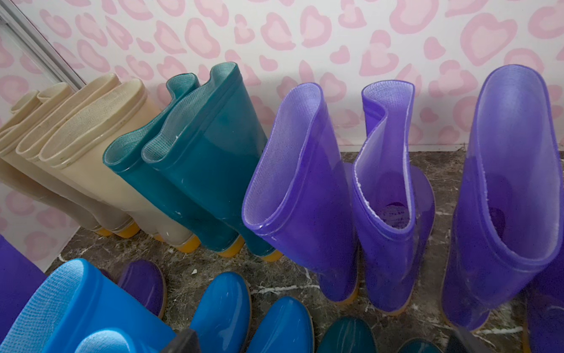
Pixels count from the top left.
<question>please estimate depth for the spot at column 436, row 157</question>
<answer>I'd say 51.9 centimetres.</answer>
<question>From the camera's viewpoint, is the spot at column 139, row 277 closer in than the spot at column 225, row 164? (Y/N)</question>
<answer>N</answer>
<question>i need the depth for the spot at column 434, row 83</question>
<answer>About 47.5 centimetres from the camera.</answer>
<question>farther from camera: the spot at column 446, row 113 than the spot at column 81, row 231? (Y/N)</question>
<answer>N</answer>
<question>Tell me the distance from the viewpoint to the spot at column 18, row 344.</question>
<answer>The camera is 23.0 centimetres from the spot at column 18, row 344.</answer>
